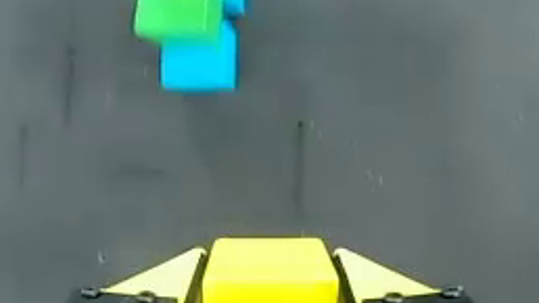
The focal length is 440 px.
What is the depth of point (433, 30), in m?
0.22
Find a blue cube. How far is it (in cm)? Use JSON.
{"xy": [195, 67], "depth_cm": 19.6}
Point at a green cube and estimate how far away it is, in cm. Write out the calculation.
Position in the image: (176, 11)
Edge pixels: (137, 8), (220, 13)
Size in pixels = √((220 - 137)² + (13 - 8)²) = 83 px
True size ≈ 3.4 cm
Distance = focal length · true size / size in pixels = 440 · 3.4 / 83 = 18.0 cm
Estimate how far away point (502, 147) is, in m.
0.21
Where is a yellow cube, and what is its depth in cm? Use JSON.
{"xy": [270, 289], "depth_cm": 8.8}
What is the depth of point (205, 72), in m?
0.20
